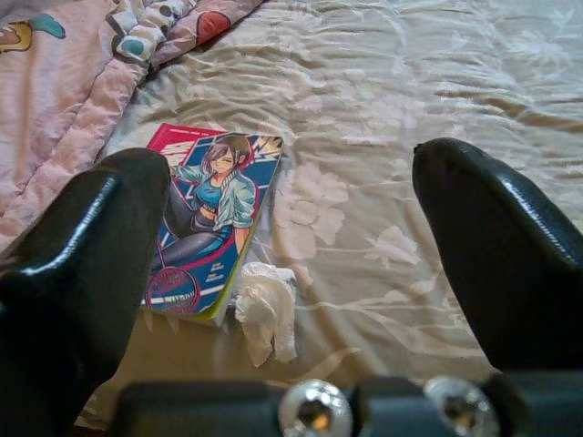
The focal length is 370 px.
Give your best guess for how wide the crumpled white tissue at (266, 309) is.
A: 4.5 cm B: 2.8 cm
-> A: 4.5 cm
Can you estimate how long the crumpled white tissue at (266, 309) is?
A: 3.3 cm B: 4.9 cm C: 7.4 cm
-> C: 7.4 cm
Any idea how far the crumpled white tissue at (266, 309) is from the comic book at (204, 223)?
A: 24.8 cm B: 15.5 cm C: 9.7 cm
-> C: 9.7 cm
